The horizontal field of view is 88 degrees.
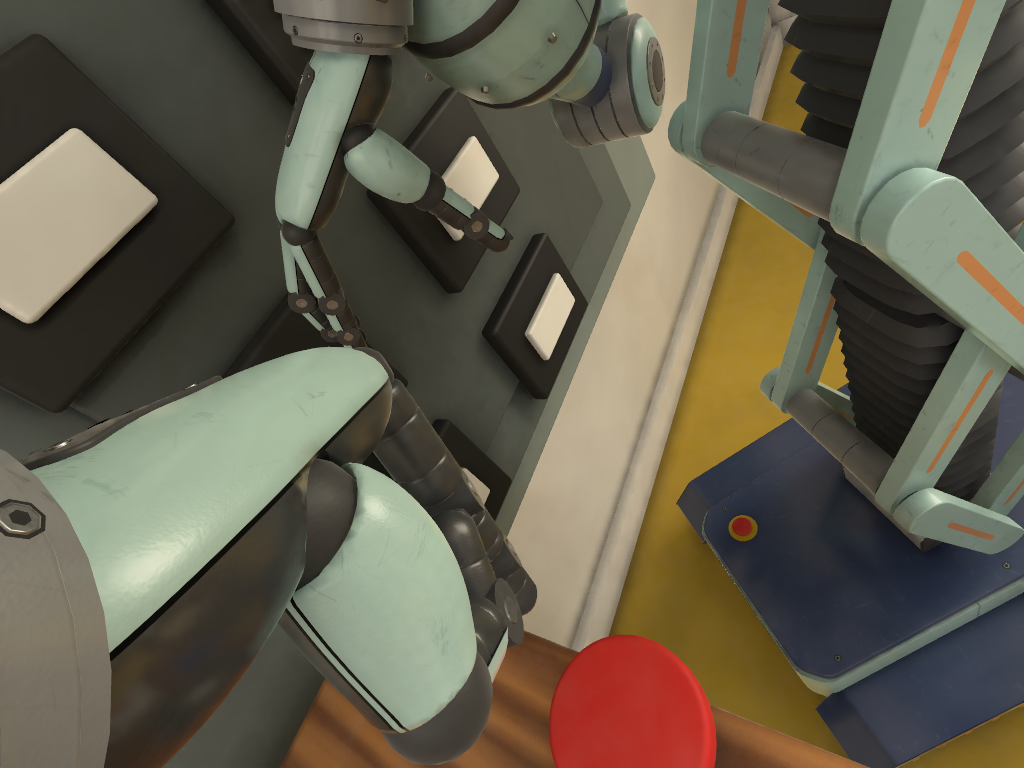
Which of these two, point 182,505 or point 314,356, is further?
point 314,356

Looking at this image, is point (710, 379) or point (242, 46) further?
point (710, 379)

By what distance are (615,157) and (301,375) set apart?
3.132ft

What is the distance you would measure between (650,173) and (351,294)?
0.768m

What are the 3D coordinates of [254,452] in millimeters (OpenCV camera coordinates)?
(-36, 10, 75)

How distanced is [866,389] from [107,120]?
2.584ft

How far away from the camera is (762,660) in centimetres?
96.8

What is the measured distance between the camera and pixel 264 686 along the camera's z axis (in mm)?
458

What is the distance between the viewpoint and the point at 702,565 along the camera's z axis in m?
1.121

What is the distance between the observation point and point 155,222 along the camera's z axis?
1.179 feet

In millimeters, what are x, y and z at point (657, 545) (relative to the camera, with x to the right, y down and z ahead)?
(327, 363, 1196)

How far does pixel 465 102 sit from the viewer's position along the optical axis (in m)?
0.587

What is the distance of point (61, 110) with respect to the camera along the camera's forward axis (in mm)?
320

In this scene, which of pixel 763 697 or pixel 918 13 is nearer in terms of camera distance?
pixel 918 13

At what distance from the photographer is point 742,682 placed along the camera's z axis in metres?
0.964

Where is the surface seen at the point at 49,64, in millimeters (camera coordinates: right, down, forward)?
(-274, -189, 315)

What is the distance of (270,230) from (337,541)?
1.406ft

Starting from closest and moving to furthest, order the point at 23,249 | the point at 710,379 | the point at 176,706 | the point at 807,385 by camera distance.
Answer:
the point at 176,706, the point at 23,249, the point at 807,385, the point at 710,379

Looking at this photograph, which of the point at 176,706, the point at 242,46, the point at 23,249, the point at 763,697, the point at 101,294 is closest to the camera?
the point at 176,706

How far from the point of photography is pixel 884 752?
726 mm

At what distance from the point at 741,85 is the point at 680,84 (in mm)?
1165

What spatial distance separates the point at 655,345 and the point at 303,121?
118.5 cm

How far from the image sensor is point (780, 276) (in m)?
1.477
